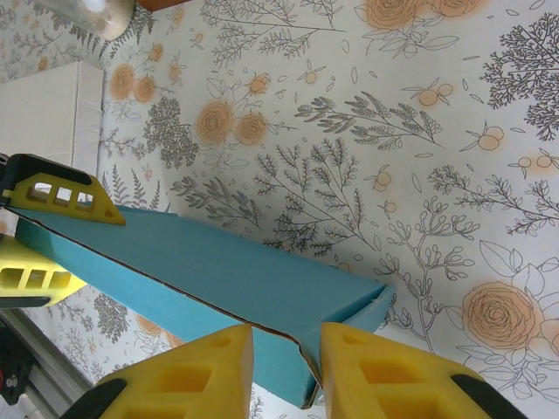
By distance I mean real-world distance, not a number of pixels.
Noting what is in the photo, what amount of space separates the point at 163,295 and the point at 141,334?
0.239 metres

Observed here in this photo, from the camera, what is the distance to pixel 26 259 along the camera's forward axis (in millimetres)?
173

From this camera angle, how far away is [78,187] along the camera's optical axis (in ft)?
0.609

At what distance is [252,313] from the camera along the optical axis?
12.0 cm

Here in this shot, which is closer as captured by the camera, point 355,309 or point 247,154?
point 355,309

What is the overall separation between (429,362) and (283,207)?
208mm

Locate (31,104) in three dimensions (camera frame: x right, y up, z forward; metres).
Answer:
(-0.302, 0.126, 0.405)

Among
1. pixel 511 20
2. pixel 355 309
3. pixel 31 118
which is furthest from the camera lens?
pixel 31 118

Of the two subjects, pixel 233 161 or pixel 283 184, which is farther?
pixel 233 161

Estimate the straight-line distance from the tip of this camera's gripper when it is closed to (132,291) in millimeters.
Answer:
89

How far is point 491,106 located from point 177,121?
10.33 inches

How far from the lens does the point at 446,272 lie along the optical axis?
0.701ft

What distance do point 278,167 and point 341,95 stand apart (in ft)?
0.238

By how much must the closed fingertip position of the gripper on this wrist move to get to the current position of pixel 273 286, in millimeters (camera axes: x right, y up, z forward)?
(-5, 0, 63)

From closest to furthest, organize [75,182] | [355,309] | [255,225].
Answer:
[355,309], [75,182], [255,225]

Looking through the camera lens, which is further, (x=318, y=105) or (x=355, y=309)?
(x=318, y=105)

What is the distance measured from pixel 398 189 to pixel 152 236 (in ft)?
0.530

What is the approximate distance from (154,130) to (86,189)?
0.174 metres

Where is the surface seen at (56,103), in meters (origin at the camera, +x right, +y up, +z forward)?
(-0.254, 0.119, 0.380)

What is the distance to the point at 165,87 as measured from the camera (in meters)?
0.343

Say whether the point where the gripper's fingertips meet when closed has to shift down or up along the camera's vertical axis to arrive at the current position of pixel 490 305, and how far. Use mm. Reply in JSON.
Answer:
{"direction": "down", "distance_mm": 22}

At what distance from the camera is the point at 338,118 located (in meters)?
0.254

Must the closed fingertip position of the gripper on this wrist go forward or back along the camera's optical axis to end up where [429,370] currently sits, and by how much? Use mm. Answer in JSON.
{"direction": "back", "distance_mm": 29}

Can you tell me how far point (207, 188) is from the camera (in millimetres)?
309

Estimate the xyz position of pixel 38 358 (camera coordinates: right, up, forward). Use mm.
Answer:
(-303, -186, 420)

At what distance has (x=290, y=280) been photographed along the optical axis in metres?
0.177

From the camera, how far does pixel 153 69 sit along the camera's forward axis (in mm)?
353
